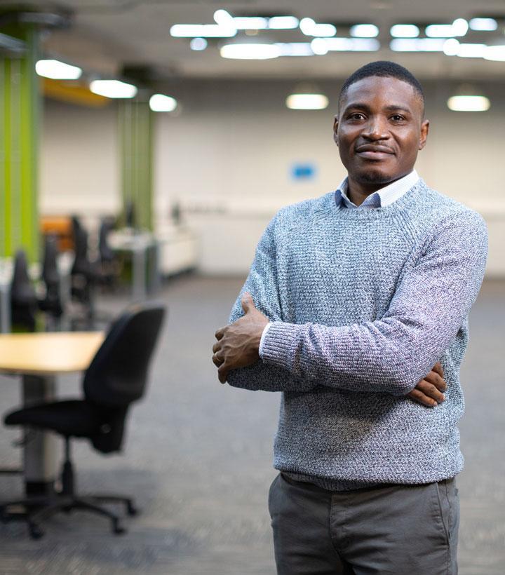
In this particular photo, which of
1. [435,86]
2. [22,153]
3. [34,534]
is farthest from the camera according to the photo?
[435,86]

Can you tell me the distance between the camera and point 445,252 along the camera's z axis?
5.32ft

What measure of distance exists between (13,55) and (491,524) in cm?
695

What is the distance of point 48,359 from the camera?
4.12 m

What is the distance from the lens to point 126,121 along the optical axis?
14547 millimetres

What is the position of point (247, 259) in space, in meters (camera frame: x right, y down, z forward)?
(-0.10, -0.53, 17.09)

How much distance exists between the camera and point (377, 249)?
1.65 m

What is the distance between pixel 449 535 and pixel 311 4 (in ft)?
27.0

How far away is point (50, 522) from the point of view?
4145 mm

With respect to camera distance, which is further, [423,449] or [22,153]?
[22,153]

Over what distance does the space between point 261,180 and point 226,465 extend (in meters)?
12.4

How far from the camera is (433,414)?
164 centimetres

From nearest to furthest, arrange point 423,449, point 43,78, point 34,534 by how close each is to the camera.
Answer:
1. point 423,449
2. point 34,534
3. point 43,78

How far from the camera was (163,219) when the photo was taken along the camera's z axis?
54.7ft

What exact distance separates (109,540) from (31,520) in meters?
0.36

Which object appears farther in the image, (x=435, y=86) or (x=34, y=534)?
(x=435, y=86)

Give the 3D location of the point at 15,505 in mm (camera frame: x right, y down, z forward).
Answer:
(-1103, 1015, 4160)

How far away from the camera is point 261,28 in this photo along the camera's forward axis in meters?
9.85

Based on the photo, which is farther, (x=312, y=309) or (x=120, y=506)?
(x=120, y=506)

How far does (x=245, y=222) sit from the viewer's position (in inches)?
669

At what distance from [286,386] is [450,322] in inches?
12.9

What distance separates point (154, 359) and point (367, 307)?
6746 millimetres

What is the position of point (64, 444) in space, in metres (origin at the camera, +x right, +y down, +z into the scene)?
(-0.99, 0.83, 4.69)
